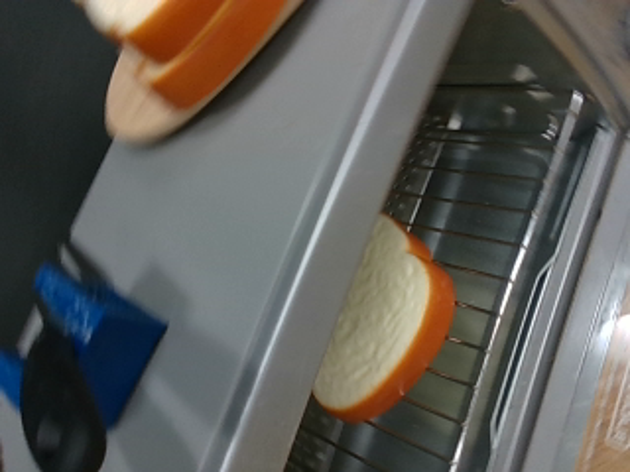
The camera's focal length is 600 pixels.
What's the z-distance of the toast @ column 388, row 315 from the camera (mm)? About 303 mm.
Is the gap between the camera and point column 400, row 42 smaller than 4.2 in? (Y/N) N.
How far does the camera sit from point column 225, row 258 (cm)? I'd estimate 25.4 cm.
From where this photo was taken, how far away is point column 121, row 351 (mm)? About 242 mm.
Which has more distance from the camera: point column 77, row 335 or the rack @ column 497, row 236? The rack @ column 497, row 236 is farther.
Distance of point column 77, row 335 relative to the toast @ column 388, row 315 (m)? That's roughly 0.146 m.
